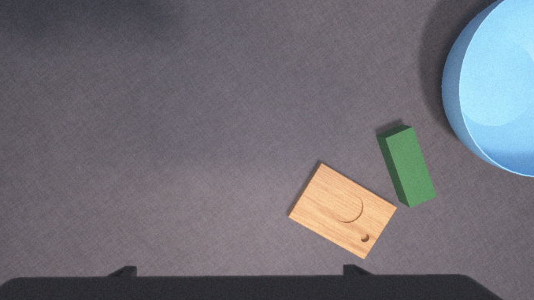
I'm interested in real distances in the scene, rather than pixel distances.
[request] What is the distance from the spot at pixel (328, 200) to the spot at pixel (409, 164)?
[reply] 0.098 m.
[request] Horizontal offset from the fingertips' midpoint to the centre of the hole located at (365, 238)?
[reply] 0.195 m.
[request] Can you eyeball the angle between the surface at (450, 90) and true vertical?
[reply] 5 deg.
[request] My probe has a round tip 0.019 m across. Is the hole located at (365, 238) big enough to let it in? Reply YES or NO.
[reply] NO.
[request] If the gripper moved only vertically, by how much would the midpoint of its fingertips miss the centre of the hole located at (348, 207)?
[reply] 0.158 m.
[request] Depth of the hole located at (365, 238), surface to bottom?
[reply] 0.008 m.
